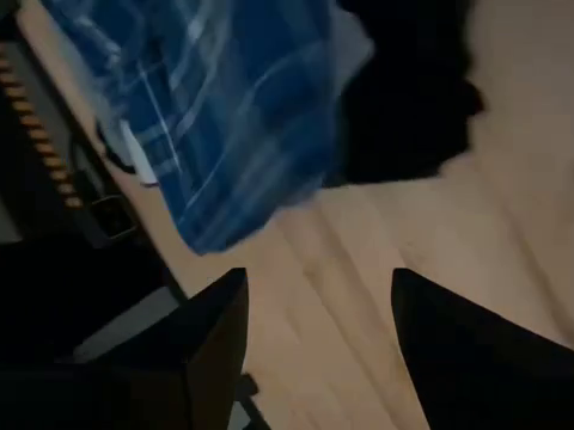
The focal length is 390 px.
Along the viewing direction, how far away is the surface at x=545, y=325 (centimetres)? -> 31.1 centimetres
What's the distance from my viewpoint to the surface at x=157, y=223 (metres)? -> 0.441 metres
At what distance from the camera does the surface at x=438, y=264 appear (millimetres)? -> 330 millimetres
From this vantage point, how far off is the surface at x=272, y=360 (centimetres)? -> 43.4 centimetres
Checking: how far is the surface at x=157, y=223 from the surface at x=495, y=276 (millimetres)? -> 342 millimetres
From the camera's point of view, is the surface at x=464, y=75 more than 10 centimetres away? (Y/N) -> Y
